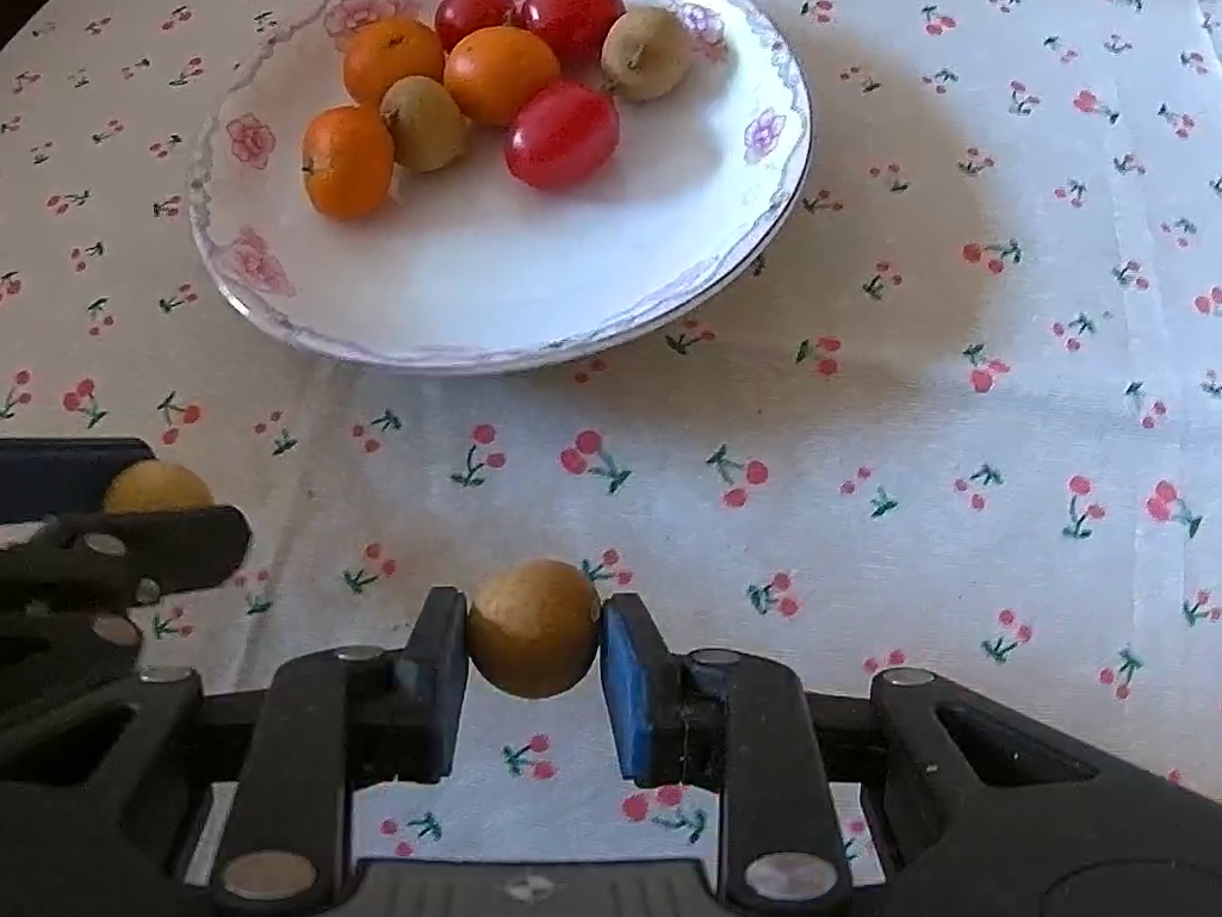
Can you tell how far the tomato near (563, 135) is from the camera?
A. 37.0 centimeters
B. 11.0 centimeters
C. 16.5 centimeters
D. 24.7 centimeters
D. 24.7 centimeters
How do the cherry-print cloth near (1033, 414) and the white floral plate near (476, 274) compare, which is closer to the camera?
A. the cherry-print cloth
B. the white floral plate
A. the cherry-print cloth
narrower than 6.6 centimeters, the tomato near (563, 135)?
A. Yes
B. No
A. Yes
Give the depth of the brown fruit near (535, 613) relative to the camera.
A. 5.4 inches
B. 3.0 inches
A. 5.4 inches
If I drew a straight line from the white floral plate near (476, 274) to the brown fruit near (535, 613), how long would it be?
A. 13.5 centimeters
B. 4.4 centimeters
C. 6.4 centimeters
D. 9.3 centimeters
A. 13.5 centimeters
